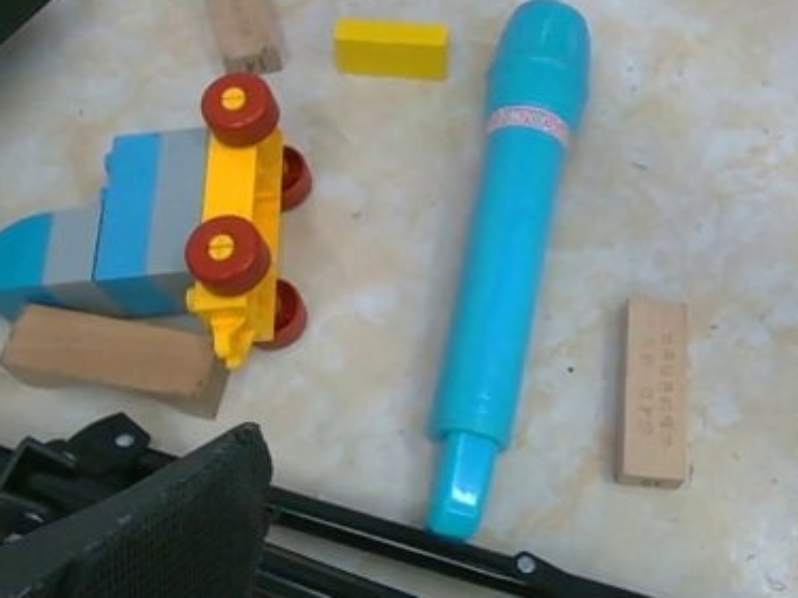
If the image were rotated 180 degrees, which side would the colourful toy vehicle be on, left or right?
right
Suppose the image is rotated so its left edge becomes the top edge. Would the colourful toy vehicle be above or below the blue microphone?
above
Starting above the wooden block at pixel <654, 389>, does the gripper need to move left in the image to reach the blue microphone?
yes
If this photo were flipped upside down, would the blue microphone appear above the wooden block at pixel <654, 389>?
no
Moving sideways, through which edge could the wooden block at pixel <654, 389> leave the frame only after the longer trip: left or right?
left
